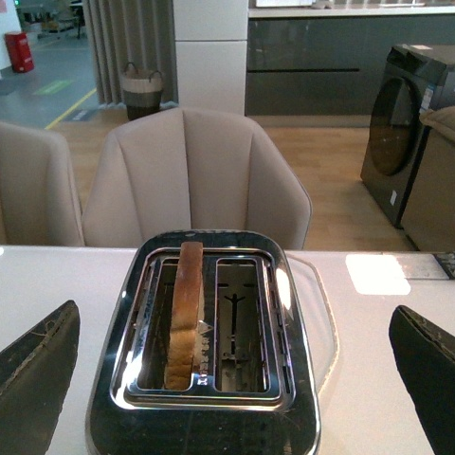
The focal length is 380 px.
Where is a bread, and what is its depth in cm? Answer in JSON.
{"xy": [183, 313], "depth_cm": 27.7}
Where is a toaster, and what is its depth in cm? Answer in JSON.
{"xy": [203, 430], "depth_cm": 22.5}
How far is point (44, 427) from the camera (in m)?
0.082
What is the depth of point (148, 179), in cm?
86.0
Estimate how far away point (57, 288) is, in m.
0.644
